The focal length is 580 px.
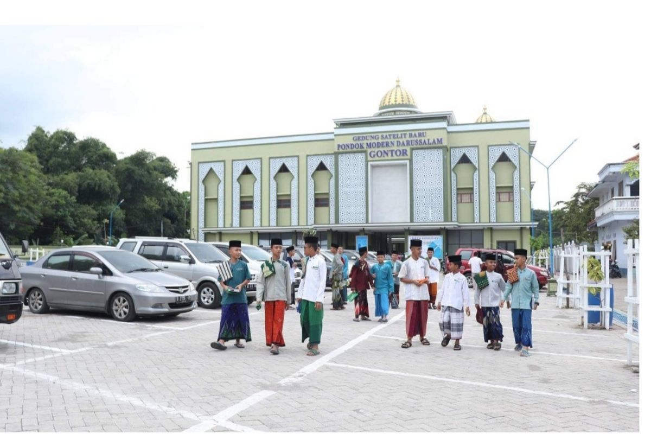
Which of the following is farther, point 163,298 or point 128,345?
point 163,298

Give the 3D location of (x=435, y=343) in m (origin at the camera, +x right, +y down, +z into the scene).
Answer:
(1.92, 2.19, 10.12)

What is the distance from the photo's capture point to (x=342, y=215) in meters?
53.9

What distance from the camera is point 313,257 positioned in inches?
360

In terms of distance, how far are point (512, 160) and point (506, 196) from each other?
3116 mm

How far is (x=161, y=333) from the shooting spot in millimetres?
10578

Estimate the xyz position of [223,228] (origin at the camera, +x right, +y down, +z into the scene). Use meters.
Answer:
(-10.27, 1.12, 58.59)

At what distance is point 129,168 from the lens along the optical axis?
66.0 meters

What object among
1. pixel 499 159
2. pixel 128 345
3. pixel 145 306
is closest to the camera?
pixel 128 345

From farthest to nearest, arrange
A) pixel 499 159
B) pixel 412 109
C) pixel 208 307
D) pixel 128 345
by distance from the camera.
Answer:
1. pixel 412 109
2. pixel 499 159
3. pixel 208 307
4. pixel 128 345

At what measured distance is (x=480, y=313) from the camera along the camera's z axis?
9.88m

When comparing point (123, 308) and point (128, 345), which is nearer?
point (128, 345)

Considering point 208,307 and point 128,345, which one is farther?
point 208,307

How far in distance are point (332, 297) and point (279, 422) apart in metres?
10.4

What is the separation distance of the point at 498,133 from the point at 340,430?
48901 mm

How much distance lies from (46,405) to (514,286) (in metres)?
6.71

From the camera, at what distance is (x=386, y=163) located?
5297cm

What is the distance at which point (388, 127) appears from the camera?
173 feet

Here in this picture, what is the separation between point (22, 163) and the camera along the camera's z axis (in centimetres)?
4662

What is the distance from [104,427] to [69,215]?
56.0m

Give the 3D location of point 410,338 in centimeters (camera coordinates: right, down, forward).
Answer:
(141, 199, 959)

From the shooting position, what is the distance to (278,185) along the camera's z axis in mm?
56875

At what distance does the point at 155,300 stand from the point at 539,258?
25.6 m
